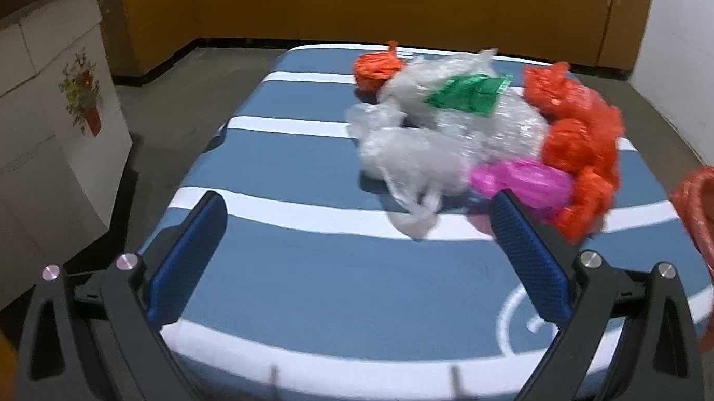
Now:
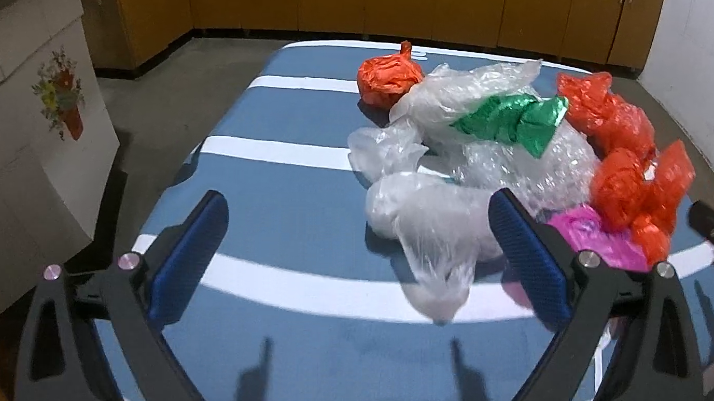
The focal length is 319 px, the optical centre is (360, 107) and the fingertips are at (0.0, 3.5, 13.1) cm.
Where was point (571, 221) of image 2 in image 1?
[518, 167]
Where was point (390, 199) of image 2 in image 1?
[375, 145]
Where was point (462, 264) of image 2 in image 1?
[431, 193]
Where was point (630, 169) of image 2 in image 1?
[573, 131]
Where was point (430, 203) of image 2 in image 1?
[403, 143]
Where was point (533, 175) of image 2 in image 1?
[487, 133]
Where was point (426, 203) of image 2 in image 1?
[400, 144]
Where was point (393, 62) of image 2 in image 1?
[381, 57]
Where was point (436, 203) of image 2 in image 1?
[408, 143]
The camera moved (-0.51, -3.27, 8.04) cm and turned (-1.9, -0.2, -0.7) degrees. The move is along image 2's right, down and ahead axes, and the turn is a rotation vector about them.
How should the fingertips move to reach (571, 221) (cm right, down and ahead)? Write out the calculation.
In image 1: (518, 167)
Lens distortion: too large to triangulate
Estimated depth ≈ 17.0 cm
Right of the camera ≈ 14.2 cm
Down from the camera ≈ 7.7 cm
Offset = (right, down, depth) − fingertips = (14.2, 7.7, 17.0) − (0.0, 3.5, 13.1) = (14.2, 4.2, 3.9) cm
Between the fingers? no
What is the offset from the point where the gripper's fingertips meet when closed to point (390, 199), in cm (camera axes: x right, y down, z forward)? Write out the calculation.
In image 1: (375, 145)
Lens distortion: small
Without the rotation = (375, 145) rotated by (1.9, 0.2, 0.7) degrees = (376, 135)
Parallax in y = 135 − 199 = -64 px
Pixels from centre = 135 − 107 = 28 px
Depth = (focal length × move down − pixels from centre × move ahead) / parallax = (319 × (-3.27) − 28 × 8.04) / (-64) = (-1043.13 − 225.12) / (-64) = -1268.25 / (-64) = 19.8 cm
Right of the camera ≈ 1.9 cm
Down from the camera ≈ 5.9 cm
Offset = (right, down, depth) − fingertips = (1.9, 5.9, 19.8) − (0.0, 3.5, 13.1) = (1.9, 2.4, 6.7) cm
Between the fingers? no
